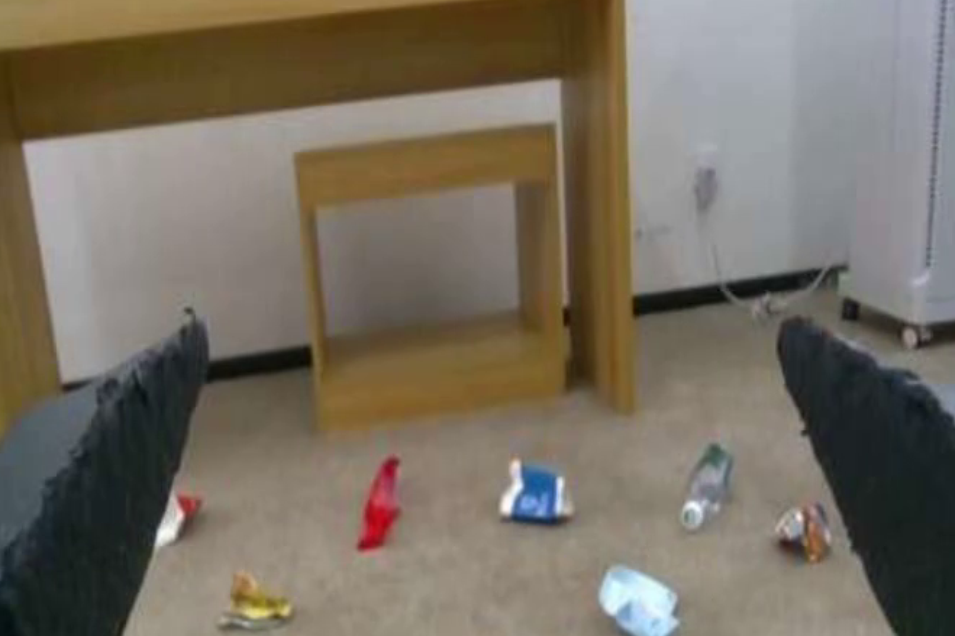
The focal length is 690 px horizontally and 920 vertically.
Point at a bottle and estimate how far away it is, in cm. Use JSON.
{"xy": [707, 491], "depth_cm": 110.7}
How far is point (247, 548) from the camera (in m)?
1.180
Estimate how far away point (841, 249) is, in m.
2.179
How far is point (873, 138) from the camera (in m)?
1.723
